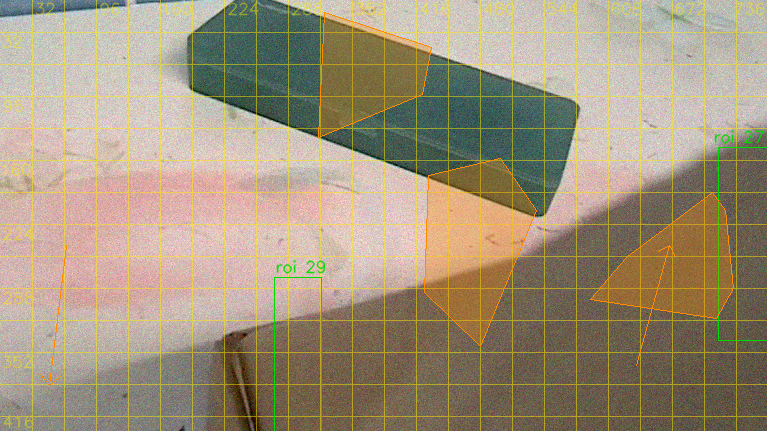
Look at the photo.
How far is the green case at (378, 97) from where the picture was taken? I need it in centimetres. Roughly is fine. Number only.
36

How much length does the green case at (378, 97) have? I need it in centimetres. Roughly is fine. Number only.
20

